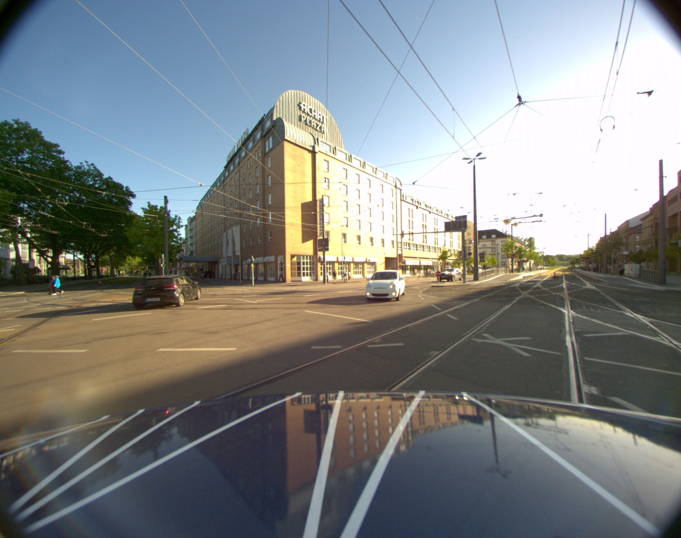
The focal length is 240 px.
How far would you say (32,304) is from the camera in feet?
43.7

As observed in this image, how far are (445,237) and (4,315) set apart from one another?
263 feet

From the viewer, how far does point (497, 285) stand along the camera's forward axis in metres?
16.4

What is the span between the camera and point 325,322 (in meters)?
7.52

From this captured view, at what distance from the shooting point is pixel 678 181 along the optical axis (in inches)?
1989

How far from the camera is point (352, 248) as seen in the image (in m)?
41.6

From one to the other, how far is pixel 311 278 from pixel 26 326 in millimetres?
28303

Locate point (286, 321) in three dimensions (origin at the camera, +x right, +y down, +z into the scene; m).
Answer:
(-1.79, 1.62, 7.73)

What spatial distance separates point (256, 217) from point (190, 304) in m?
30.6

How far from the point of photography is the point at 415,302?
31.6ft

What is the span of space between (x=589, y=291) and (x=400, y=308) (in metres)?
11.6

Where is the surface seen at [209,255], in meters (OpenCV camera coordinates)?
(-39.13, -4.74, 70.42)

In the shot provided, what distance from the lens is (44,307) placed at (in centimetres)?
1221

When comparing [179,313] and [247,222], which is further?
[247,222]

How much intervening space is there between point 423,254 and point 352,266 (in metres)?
30.3

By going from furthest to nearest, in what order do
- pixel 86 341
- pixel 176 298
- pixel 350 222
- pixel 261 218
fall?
pixel 350 222, pixel 261 218, pixel 176 298, pixel 86 341

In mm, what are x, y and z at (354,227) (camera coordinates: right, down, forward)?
(2248, -7734, 42072)

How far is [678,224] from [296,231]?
79256mm

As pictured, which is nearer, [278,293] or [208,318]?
[208,318]

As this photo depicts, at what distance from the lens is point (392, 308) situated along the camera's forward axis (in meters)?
8.21

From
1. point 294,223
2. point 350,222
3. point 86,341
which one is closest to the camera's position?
point 86,341

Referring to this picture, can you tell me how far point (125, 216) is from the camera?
44.5 metres

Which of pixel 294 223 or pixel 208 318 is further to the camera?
pixel 294 223
